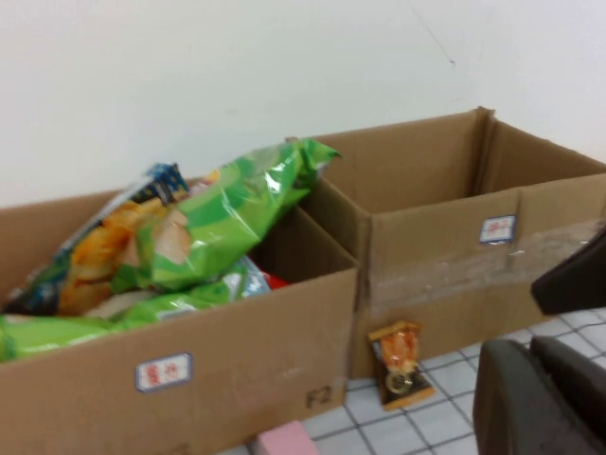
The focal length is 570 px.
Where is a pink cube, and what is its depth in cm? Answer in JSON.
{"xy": [287, 440], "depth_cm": 45.6}
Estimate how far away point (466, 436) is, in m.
0.505
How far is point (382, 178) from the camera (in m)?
0.660
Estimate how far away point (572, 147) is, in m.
0.819
